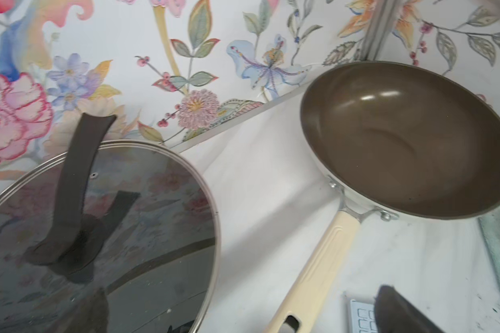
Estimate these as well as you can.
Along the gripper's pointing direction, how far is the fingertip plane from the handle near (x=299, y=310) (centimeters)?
Approx. 8.7 cm.

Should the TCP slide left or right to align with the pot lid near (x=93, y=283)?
Left.

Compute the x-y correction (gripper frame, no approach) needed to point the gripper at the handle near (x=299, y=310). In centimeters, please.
Shift 4.8 cm right and 13.3 cm down.

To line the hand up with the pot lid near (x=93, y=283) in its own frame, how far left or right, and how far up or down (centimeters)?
Move 16.5 cm left and 16.8 cm down.

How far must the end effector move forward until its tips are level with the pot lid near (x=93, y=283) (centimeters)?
It's 14.0 cm.

